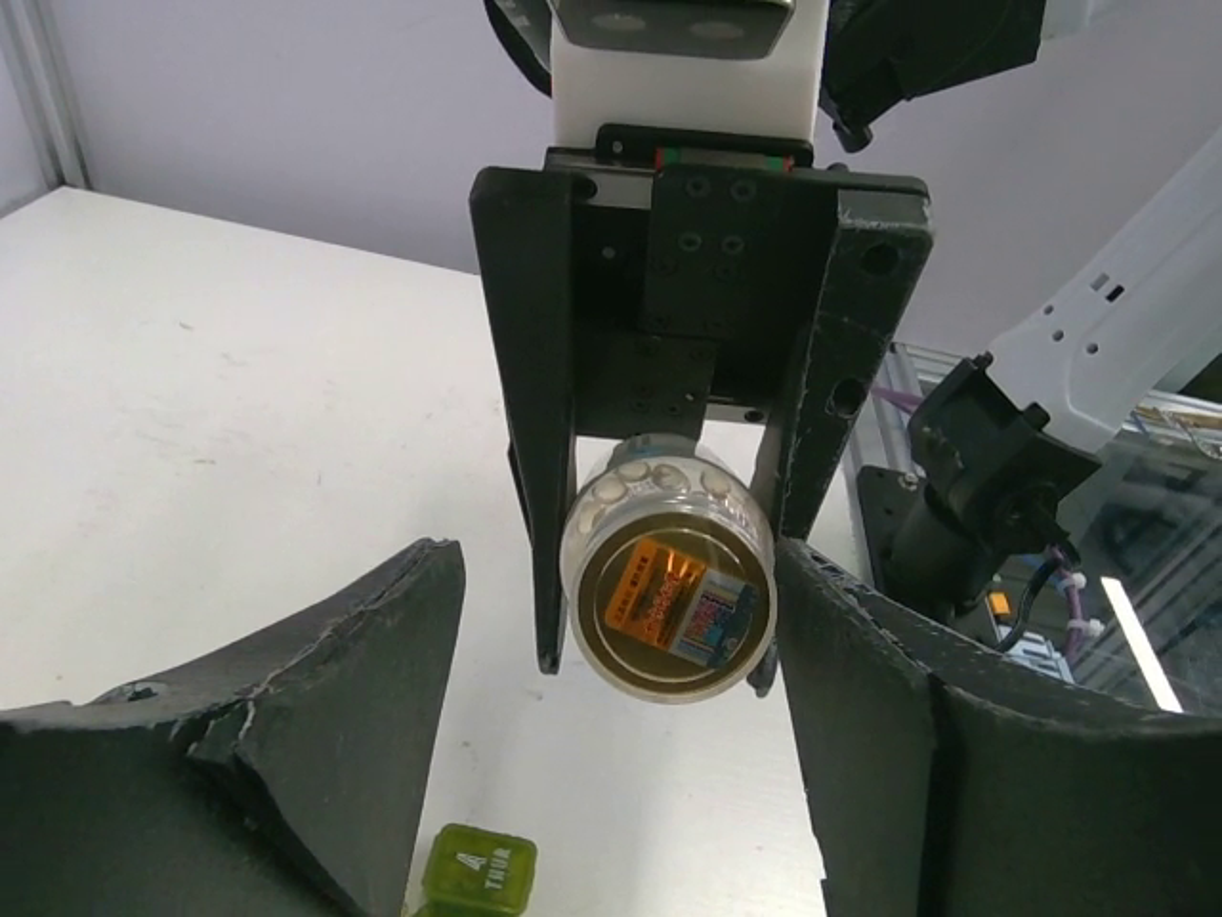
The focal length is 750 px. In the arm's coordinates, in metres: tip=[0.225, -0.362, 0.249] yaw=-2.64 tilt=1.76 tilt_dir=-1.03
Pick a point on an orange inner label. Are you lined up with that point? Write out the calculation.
Orange inner label: at (659, 581)
Spot straight below the gripper: (612, 556)
Error right in the image ≈ 0.009 m
Error up in the image ≈ -0.009 m
Image right, in the arm's axes = (cos(yaw), sin(yaw)) = (cos(-2.64), sin(-2.64)) = (-0.877, -0.481)
Image up, in the arm's axes = (-sin(yaw), cos(yaw)) = (0.481, -0.877)
Move = error right × image right + error up × image up = 0.009 × (-0.877, -0.481) + (-0.009) × (0.481, -0.877) = (-0.012, 0.004) m
Target = tip + move = (0.225, -0.362) + (-0.012, 0.004) = (0.213, -0.358) m
Distance to move = √((-0.012)² + 0.004²) = 0.013 m
Lined up (within 0.02 m)? 0.013 < 0.02, so yes
